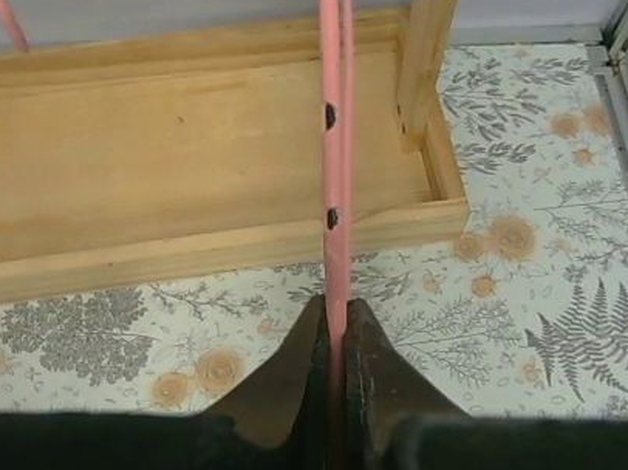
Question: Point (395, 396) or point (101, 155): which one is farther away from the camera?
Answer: point (101, 155)

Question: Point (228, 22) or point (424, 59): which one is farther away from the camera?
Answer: point (228, 22)

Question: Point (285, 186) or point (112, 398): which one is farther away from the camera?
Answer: point (285, 186)

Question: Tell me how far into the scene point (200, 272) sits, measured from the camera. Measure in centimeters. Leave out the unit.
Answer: 52.5

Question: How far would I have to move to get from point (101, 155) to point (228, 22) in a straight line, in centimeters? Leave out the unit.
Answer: 20.2

